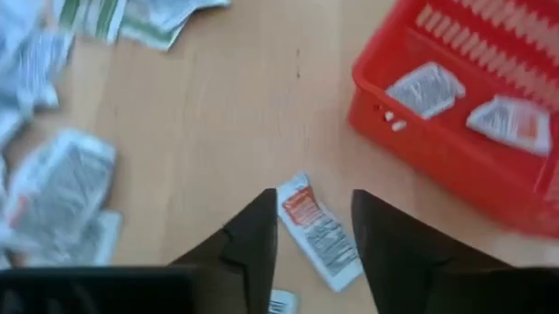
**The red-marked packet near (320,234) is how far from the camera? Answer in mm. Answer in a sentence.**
In camera coordinates, the red-marked packet near (320,234) has a depth of 167 millimetres.

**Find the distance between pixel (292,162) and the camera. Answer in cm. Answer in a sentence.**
In this image, the depth of pixel (292,162) is roughly 17.7 centimetres.

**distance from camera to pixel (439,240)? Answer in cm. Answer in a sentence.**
Seen from the camera, pixel (439,240) lies at a depth of 6.7 centimetres.

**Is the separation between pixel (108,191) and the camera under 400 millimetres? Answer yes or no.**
Yes

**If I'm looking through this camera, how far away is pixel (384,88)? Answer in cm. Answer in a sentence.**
Pixel (384,88) is at a depth of 19.4 centimetres.

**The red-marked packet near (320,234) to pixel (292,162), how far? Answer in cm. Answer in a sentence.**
The distance of the red-marked packet near (320,234) from pixel (292,162) is about 4.4 centimetres.

